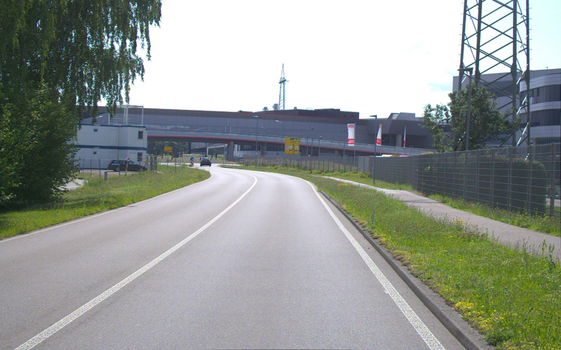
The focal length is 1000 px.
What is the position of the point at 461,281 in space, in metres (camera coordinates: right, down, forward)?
(1.99, 1.19, 10.89)

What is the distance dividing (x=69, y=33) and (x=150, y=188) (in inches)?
372

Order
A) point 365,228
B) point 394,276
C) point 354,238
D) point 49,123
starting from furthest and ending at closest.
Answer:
point 49,123 > point 365,228 > point 354,238 > point 394,276

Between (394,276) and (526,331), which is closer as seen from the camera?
(526,331)

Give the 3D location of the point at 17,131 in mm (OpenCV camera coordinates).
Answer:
(-6694, -1013, 25685)

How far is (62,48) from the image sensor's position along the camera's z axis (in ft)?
114

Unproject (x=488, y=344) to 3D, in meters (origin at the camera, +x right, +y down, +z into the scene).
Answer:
(1.62, 1.33, 7.73)

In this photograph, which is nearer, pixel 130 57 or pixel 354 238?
pixel 354 238

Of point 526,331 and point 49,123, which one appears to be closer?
point 526,331

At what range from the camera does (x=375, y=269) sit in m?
13.9

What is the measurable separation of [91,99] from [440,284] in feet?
98.0

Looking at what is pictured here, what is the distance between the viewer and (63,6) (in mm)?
35467

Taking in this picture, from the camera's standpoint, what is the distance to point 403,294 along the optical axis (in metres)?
11.3

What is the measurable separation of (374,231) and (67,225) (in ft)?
24.2

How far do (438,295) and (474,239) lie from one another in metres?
6.83

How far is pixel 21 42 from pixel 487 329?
23.9 m

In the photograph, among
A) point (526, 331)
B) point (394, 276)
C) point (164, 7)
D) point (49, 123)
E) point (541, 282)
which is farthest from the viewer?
point (164, 7)

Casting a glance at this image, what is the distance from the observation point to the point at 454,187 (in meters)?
40.2

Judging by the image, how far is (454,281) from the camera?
11.1 meters

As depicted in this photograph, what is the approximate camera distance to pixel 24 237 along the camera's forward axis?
19.4 meters

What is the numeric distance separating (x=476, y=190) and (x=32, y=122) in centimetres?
1597

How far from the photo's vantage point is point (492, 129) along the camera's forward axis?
47083 mm

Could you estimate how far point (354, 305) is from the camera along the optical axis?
10465 mm
